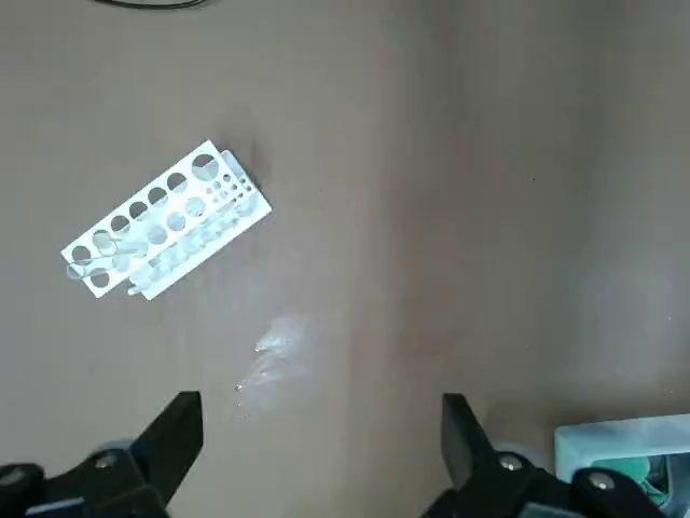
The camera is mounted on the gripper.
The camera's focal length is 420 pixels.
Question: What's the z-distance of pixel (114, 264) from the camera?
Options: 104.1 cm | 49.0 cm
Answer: 49.0 cm

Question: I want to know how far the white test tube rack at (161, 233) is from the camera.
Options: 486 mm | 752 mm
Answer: 486 mm

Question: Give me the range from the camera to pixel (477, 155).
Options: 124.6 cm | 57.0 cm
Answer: 57.0 cm

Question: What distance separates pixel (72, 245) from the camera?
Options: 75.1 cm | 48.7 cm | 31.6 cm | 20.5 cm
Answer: 48.7 cm

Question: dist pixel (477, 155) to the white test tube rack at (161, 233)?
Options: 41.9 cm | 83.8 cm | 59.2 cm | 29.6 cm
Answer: 41.9 cm

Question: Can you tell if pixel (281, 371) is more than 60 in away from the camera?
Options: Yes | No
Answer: No

